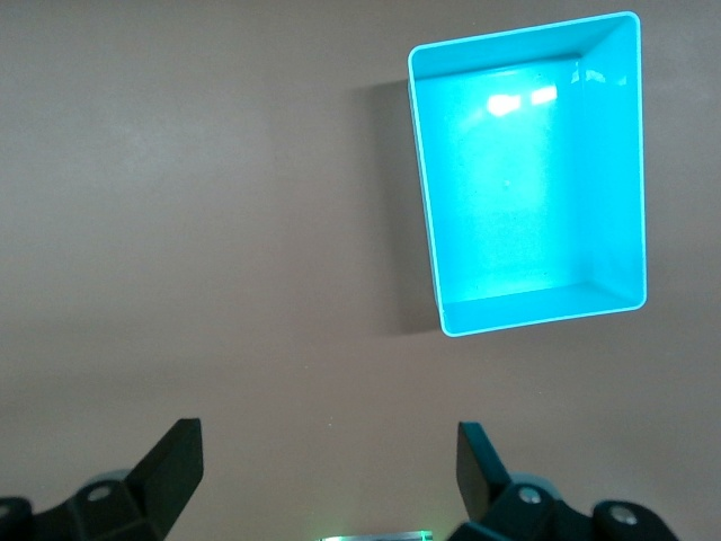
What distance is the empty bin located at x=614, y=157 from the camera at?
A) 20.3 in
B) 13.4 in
A
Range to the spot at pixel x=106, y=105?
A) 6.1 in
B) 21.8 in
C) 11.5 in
B
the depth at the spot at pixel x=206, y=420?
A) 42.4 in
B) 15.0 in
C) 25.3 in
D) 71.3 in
C
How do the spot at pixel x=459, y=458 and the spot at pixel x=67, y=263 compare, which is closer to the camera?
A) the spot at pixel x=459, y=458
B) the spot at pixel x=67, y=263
A
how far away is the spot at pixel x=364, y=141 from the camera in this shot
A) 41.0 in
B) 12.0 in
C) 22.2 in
C
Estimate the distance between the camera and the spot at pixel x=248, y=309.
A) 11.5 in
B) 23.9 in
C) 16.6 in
B
